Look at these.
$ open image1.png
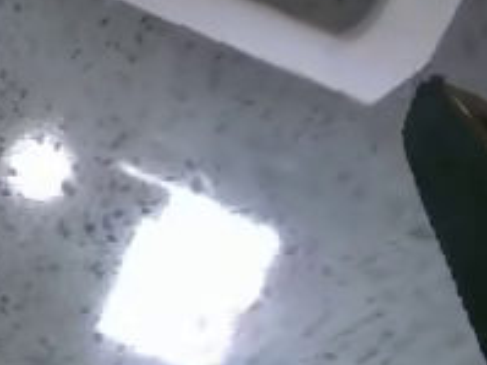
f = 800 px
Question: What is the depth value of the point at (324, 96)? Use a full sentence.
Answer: As far as I can tell, the point at (324, 96) is 9.4 in from the camera.

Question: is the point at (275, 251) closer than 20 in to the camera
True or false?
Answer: true

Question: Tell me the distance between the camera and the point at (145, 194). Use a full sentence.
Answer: In this image, the depth of the point at (145, 194) is roughly 9.6 in.

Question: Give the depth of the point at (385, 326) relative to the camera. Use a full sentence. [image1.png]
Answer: The range from the camera to the point at (385, 326) is 10.1 in.

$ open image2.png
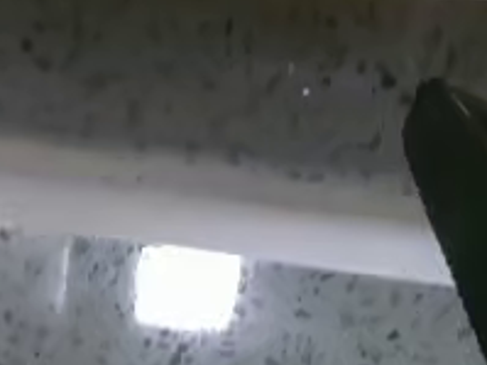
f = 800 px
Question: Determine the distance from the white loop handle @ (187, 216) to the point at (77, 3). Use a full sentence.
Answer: The distance from the white loop handle @ (187, 216) to the point at (77, 3) is 2.1 in.

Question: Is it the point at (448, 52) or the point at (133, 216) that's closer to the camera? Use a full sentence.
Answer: Between the point at (448, 52) and the point at (133, 216), the lens is nearest to the point at (133, 216).

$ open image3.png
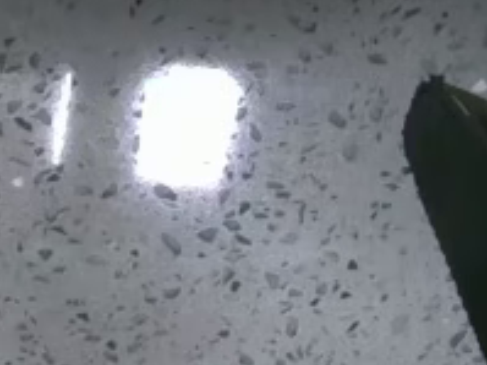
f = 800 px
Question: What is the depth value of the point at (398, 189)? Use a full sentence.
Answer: The point at (398, 189) lies at roughly 7.1 in from the camera.

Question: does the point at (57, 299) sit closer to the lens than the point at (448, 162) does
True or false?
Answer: false

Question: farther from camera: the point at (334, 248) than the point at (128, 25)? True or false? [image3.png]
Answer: true

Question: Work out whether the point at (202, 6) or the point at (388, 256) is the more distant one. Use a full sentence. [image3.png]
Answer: Of the point at (202, 6) and the point at (388, 256), the camera is farther from the point at (388, 256).

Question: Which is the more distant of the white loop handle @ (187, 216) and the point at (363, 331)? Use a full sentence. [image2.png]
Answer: Of the white loop handle @ (187, 216) and the point at (363, 331), the one sitting further away is the point at (363, 331).

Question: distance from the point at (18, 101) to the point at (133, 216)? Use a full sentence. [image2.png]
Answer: Measured in 3D, the distance from the point at (18, 101) to the point at (133, 216) is 1.7 in.

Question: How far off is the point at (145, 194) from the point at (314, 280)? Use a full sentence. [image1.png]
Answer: The point at (145, 194) lies at a distance from the point at (314, 280) of about 2.2 in.

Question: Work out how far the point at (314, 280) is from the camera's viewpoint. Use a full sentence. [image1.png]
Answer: Looking through the camera, the point at (314, 280) is about 10.0 in away.

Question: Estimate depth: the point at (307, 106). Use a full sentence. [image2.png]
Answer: The point at (307, 106) has a depth from the camera of 7.0 in.

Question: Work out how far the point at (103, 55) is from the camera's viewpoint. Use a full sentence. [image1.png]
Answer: The depth of the point at (103, 55) is 9.2 in.

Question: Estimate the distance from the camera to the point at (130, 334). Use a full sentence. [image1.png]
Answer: The range from the camera to the point at (130, 334) is 10.1 in.

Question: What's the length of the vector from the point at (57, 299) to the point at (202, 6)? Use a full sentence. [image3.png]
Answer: A string stretched from the point at (57, 299) to the point at (202, 6) would measure 3.0 in.

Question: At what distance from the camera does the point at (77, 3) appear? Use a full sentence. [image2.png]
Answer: The point at (77, 3) lies at roughly 6.4 in from the camera.

